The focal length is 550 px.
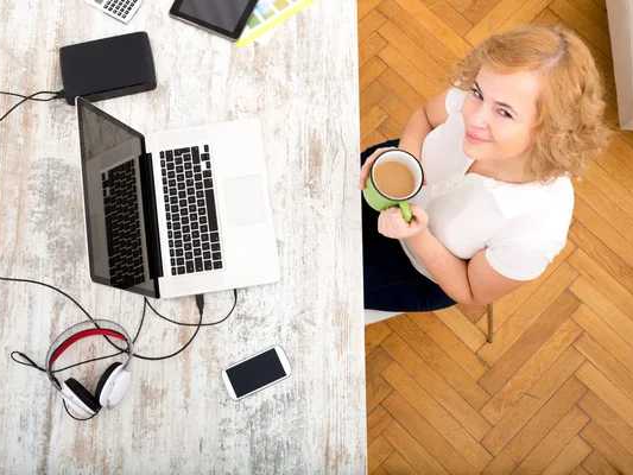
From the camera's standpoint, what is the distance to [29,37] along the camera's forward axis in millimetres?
1296

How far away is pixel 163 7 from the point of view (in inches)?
51.3

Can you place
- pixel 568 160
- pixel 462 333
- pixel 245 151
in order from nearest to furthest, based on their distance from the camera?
pixel 568 160 → pixel 245 151 → pixel 462 333

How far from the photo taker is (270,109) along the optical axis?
1.26 meters

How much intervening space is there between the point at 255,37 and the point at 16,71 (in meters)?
0.56

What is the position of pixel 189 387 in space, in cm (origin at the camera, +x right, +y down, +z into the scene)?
(-27, 31, 116)

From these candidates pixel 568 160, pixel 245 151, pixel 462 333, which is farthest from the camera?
pixel 462 333

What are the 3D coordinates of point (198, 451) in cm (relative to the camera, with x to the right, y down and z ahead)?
(-24, 44, 114)

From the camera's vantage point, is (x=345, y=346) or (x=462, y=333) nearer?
(x=345, y=346)

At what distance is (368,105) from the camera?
215 cm

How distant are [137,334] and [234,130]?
0.49 metres

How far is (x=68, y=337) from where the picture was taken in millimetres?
1183

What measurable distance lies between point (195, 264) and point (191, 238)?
0.19ft

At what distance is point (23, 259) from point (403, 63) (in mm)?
1558

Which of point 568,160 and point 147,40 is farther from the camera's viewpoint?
point 147,40

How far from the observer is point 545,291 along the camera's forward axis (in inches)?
78.5

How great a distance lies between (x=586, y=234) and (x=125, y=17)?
1.69 metres

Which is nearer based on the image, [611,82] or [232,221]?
[232,221]

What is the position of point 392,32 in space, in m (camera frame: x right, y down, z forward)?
(0.30, -0.82, 2.20)

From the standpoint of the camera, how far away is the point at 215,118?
1268 mm

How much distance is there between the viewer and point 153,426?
45.1 inches

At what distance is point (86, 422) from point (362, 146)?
1405mm

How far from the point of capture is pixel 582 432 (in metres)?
1.89
